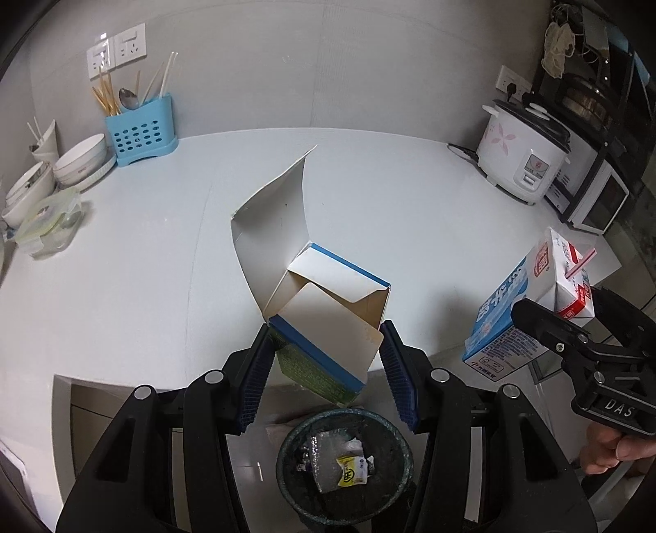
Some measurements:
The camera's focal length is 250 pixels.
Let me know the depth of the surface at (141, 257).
Looks like 10.4 in.
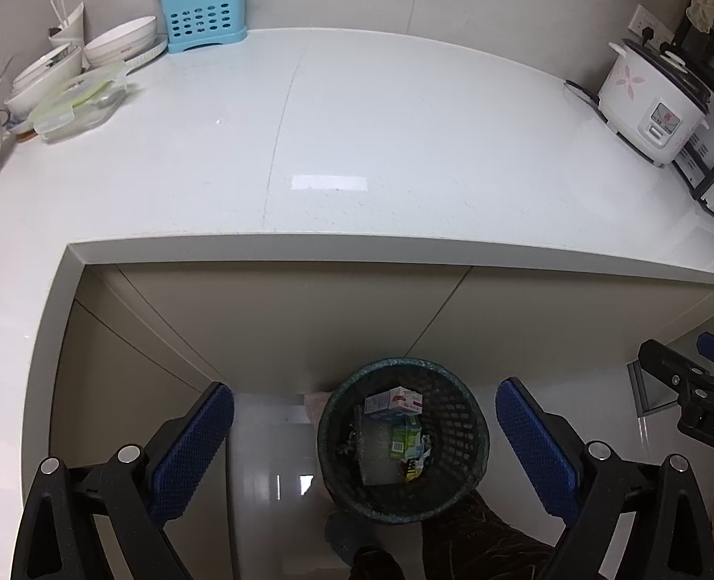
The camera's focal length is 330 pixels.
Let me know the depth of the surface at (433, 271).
Looks like 13.7 in.
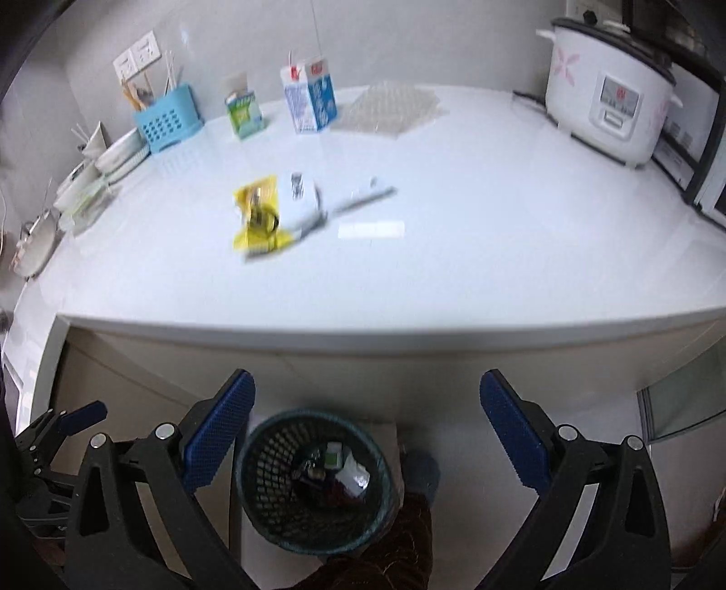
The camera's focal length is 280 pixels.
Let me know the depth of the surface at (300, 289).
Looks like 7.8 in.
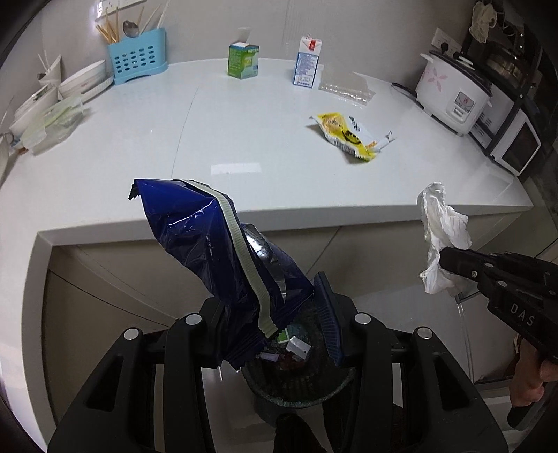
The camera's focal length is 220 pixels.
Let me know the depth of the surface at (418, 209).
Looks like 9.5 in.
